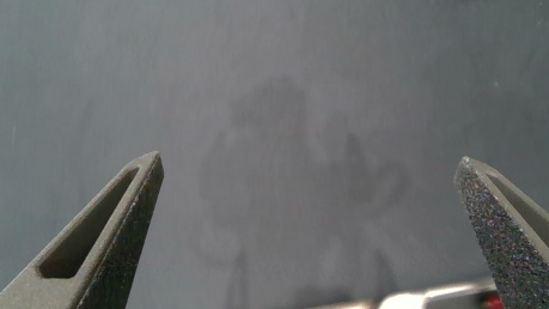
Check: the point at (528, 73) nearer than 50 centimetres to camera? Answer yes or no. yes
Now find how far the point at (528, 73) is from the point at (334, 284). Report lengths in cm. Looks like 23.2 centimetres.
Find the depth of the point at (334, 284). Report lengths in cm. 28.4 centimetres from the camera.
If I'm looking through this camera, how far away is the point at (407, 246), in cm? Around 28.8 centimetres.
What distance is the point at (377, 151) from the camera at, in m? About 0.310 metres.
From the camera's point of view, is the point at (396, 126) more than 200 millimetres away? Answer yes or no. yes
